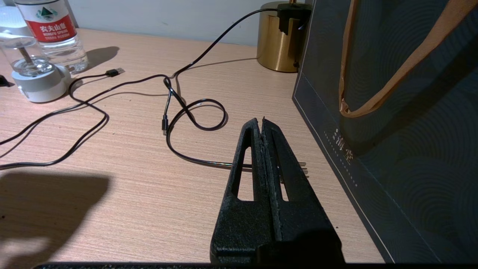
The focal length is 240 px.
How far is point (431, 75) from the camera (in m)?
0.163
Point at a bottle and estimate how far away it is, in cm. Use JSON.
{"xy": [45, 14], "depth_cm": 37.9}
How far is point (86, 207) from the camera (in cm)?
25.5
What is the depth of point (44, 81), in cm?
36.9
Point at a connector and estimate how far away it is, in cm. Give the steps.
Location: (112, 73)
Edges: (106, 74), (124, 70)
Size in the image = √((124 − 106)² + (74 − 70)²) = 18 px
True size ≈ 3.3 cm
Distance from the camera = focal length × true size ÷ size in the image = 240 × 3.3 ÷ 18 = 44.0 cm
